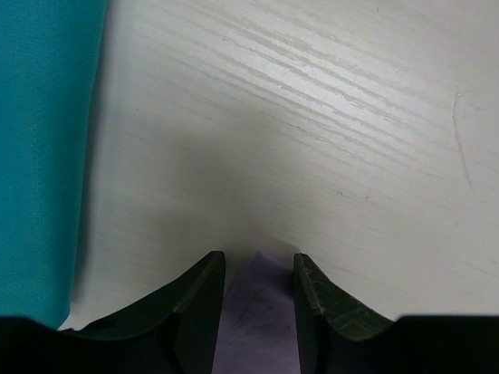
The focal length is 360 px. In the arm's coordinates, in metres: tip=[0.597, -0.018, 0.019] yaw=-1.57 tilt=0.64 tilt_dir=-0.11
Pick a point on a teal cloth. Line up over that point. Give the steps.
Teal cloth: pixel (43, 41)
Spot straight below the gripper: (257, 260)
Offset right in the picture ≈ -0.067 m
Offset up in the picture ≈ 0.080 m
Picture right, in the arm's axes = (cos(yaw), sin(yaw)) = (cos(-1.57), sin(-1.57)) = (0.001, -1.000)
Picture up, in the arm's axes = (-sin(yaw), cos(yaw)) = (1.000, 0.001)
Move = offset right × picture right + offset up × picture up = -0.067 × (0.001, -1.000) + 0.080 × (1.000, 0.001) = (0.080, 0.067) m
Goal = tip + move = (0.597, -0.018) + (0.080, 0.067) = (0.677, 0.049) m
Length of the move = √(0.080² + 0.067²) = 0.104 m
Lined up before moving (within 0.02 m)? 0.104 ≥ 0.02, so no
